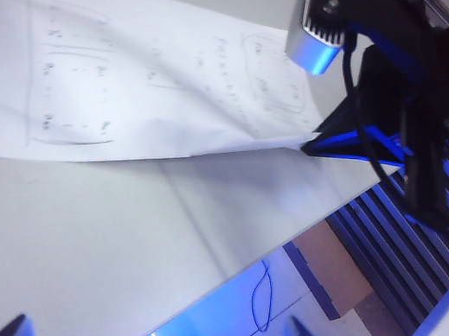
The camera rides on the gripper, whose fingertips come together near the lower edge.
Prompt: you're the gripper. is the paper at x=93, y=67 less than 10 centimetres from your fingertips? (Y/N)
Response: N.

